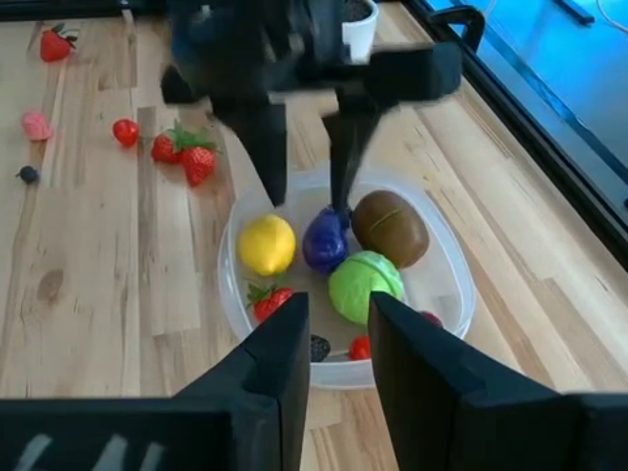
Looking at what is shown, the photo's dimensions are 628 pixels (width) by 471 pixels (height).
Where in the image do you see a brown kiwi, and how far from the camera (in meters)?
(387, 225), 0.320 meters

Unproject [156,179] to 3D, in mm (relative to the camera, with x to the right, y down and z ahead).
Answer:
(-149, -53, 399)

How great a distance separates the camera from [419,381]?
71 mm

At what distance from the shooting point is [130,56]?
529 mm

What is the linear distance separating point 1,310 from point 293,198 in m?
0.25

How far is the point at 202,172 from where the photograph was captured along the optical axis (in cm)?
39.5

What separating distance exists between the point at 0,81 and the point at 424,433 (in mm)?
591

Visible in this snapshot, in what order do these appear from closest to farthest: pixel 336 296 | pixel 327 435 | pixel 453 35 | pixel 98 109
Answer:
pixel 327 435
pixel 336 296
pixel 98 109
pixel 453 35

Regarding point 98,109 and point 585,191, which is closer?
point 585,191

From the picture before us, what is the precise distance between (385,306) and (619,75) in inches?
126.59

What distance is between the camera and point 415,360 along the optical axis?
0.07m

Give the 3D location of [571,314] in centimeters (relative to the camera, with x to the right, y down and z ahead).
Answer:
(20.8, 6.4, 34.6)

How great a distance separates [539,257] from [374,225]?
167 mm

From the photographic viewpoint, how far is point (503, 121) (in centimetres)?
50.6

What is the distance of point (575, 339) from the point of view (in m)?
0.33

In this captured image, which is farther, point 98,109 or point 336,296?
point 98,109

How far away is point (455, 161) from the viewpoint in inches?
17.89

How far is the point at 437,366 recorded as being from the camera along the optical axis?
0.218ft
